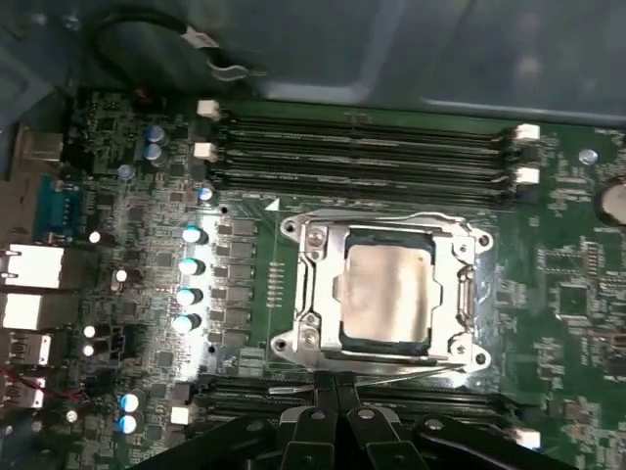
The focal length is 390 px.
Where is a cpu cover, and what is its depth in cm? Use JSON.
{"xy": [317, 284], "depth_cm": 17.9}
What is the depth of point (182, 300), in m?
0.174
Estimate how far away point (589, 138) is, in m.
0.194
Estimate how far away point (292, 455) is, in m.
0.087
